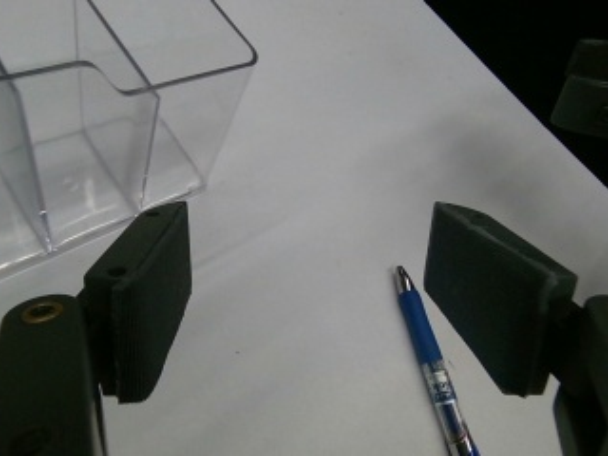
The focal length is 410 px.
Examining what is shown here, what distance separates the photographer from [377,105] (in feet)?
1.037

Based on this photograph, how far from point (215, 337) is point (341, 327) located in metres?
0.066

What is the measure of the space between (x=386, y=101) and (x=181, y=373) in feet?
0.814

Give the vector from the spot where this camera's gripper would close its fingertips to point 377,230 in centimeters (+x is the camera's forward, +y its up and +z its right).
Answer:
(14.3, 0.0, 4.0)

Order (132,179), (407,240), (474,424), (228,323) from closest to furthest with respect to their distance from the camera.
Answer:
(132,179) < (228,323) < (474,424) < (407,240)

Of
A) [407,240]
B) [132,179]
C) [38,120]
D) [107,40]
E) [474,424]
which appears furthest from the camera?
[407,240]

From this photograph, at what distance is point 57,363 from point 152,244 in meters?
0.031

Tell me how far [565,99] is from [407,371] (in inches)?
6.27

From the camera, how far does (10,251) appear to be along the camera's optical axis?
6.00 inches

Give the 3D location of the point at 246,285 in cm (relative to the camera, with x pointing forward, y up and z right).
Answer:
(20.2, -2.8, -2.9)

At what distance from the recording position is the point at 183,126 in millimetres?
155

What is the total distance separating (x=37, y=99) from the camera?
3.96 inches

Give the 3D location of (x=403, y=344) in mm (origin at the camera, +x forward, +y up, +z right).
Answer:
(224, -63, 53)

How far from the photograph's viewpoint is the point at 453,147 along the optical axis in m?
0.330

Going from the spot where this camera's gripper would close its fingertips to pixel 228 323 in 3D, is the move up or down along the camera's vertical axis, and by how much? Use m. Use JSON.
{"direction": "down", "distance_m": 0.042}

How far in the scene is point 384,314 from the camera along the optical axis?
0.751 ft

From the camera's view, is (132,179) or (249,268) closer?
(132,179)

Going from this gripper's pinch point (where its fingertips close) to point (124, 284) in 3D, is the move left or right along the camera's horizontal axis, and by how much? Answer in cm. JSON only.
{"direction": "left", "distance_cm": 3.5}

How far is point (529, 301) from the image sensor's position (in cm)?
7.7

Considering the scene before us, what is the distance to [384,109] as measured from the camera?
1.040 ft

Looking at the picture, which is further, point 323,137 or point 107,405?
point 323,137

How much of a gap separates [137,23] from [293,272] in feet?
0.443

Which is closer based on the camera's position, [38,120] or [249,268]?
[38,120]

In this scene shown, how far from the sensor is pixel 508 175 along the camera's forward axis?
343 mm

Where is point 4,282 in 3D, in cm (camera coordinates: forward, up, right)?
(15.8, -2.2, -12.0)

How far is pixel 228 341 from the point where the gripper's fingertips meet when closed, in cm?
9.6

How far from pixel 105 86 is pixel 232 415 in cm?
13.5
